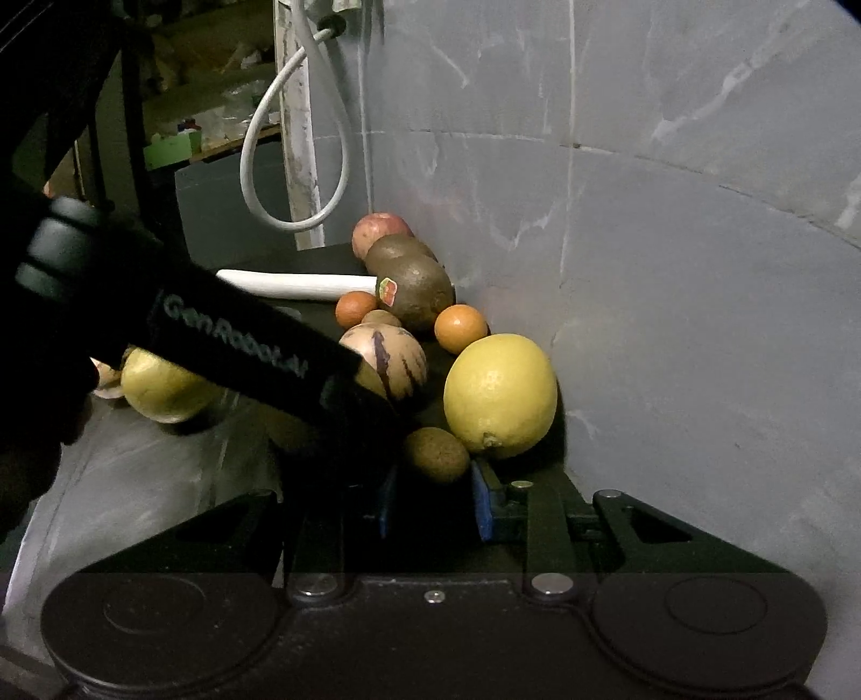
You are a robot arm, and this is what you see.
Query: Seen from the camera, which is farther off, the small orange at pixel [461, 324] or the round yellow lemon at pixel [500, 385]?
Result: small orange
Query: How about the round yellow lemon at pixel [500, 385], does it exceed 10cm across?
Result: No
